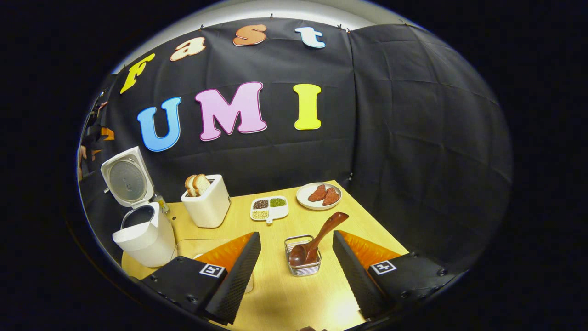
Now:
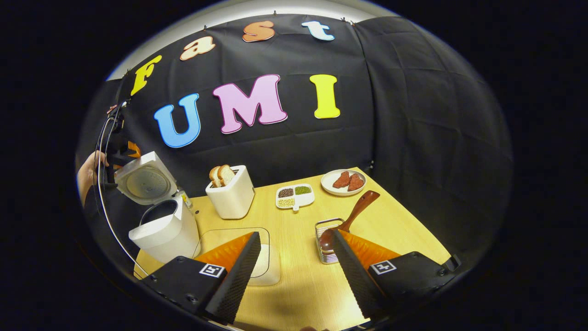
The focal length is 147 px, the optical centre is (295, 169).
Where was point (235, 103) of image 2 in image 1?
[216, 110]
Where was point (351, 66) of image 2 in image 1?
[337, 76]
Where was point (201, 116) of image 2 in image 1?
[182, 121]
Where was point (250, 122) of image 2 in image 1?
[229, 130]
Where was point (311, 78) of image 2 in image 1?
[295, 87]
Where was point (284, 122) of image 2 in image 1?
[263, 132]
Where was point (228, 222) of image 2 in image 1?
[203, 230]
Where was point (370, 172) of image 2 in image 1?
[347, 185]
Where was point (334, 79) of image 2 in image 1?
[318, 89]
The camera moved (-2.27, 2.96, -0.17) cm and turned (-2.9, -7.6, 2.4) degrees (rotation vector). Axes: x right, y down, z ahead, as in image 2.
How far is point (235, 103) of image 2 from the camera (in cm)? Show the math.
Same point in image 1: (216, 110)
Lens distortion: too large to triangulate
Depth by eye ≈ 62.5 cm
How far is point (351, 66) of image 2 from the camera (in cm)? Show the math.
Same point in image 1: (337, 76)
Lens distortion: too large to triangulate
Depth by eye ≈ 66.4 cm
